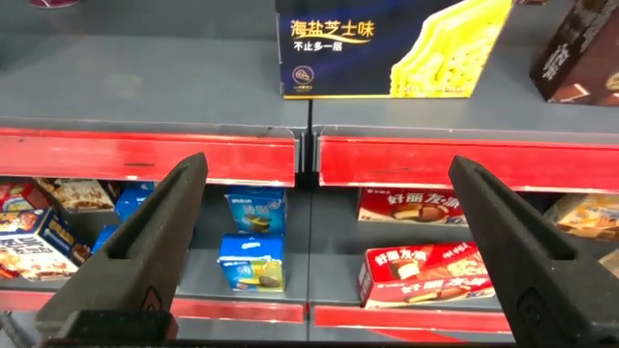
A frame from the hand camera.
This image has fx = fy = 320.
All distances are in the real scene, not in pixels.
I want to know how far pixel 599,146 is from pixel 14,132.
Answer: The real-world distance between pixel 599,146 and pixel 14,132 is approximately 462mm.
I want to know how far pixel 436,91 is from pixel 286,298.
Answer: The real-world distance between pixel 436,91 and pixel 286,298 is approximately 463mm.
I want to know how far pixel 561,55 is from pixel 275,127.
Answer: The real-world distance between pixel 561,55 and pixel 275,127 is approximately 243mm.
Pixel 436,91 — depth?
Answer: The depth at pixel 436,91 is 271mm.
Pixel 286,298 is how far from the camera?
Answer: Pixel 286,298 is at a depth of 589mm.
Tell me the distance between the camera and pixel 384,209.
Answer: From the lens, pixel 384,209 is about 652mm away.
